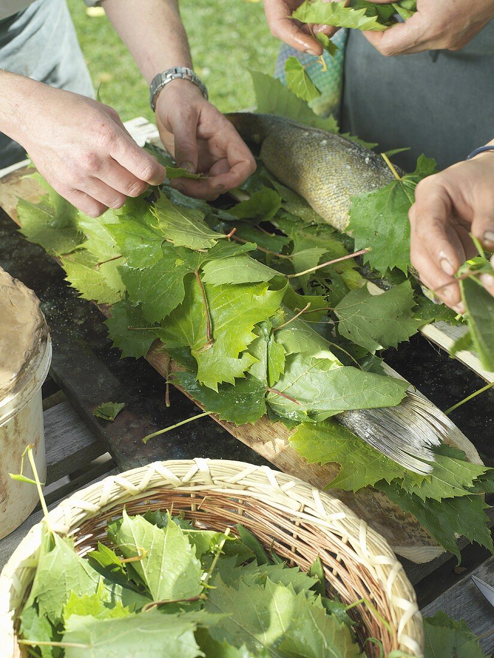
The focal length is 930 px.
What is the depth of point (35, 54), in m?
1.235
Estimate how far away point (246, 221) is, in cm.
108.1
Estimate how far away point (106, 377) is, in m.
0.957
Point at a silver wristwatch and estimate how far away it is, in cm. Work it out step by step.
Pixel: (172, 76)
Edges: (149, 87), (198, 76)
Apparent span = sqrt((198 - 149)**2 + (87 - 76)**2) = 50 px
True span ~ 6.0 cm
Depth = focal length * true span / apparent span = 930 * 6.0 / 50 = 111.6 cm
